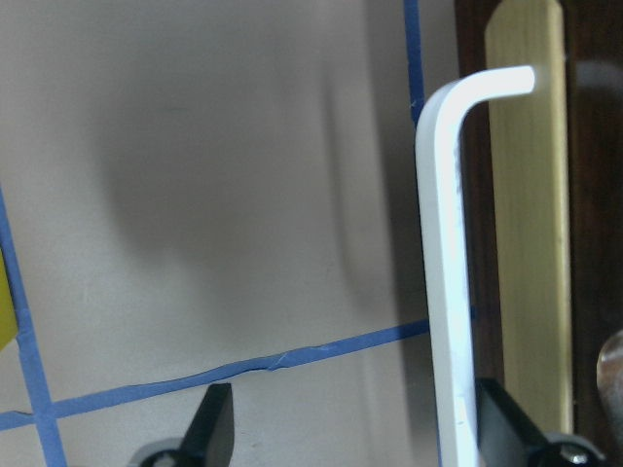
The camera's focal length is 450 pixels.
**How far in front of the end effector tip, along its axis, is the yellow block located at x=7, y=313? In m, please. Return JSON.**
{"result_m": 0.069}

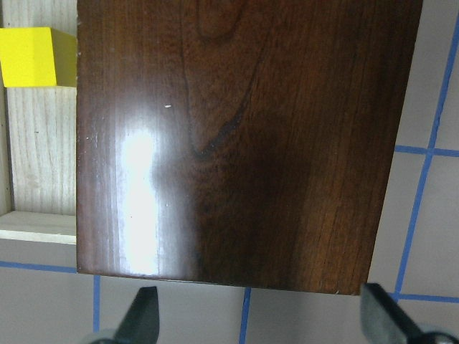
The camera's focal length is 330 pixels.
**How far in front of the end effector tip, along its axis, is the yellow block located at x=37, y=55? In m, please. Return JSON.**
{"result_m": 0.147}

